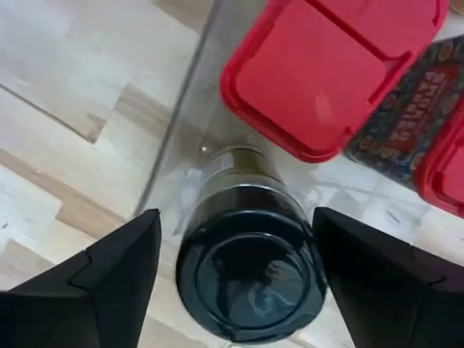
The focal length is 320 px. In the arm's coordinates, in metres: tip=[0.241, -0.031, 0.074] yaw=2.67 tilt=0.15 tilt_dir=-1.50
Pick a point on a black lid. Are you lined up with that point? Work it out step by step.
Black lid: pixel (251, 275)
Spot straight below the gripper: (245, 226)
Offset right in the picture ≈ 0.001 m
Offset up in the picture ≈ -0.003 m
Picture right, in the arm's axes = (cos(yaw), sin(yaw)) = (cos(2.67), sin(2.67)) = (-0.891, 0.454)
Picture up, in the arm's axes = (-sin(yaw), cos(yaw)) = (-0.454, -0.891)
Move = offset right × picture right + offset up × picture up = 0.001 × (-0.891, 0.454) + (-0.003) × (-0.454, -0.891) = (0.000, 0.003) m
Goal = tip + move = (0.241, -0.031) + (0.000, 0.003) = (0.241, -0.028) m
Distance to move = √(0.000² + 0.003²) = 0.003 m
Lined up (within 0.02 m)? 0.003 < 0.02, so yes
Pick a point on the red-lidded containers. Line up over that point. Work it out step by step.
Red-lidded containers: pixel (332, 67)
Spot straight below the gripper: (245, 226)
Offset right in the picture ≈ 0.025 m
Offset up in the picture ≈ 0.052 m
Picture right, in the arm's axes = (cos(yaw), sin(yaw)) = (cos(2.67), sin(2.67)) = (-0.891, 0.454)
Picture up, in the arm's axes = (-sin(yaw), cos(yaw)) = (-0.454, -0.891)
Move = offset right × picture right + offset up × picture up = 0.025 × (-0.891, 0.454) + 0.052 × (-0.454, -0.891) = (-0.046, -0.035) m
Goal = tip + move = (0.241, -0.031) + (-0.046, -0.035) = (0.195, -0.066) m
Distance to move = √((-0.046)² + (-0.035)²) = 0.058 m
Lined up already (within 0.02 m)? 0.058 ≥ 0.02, so no
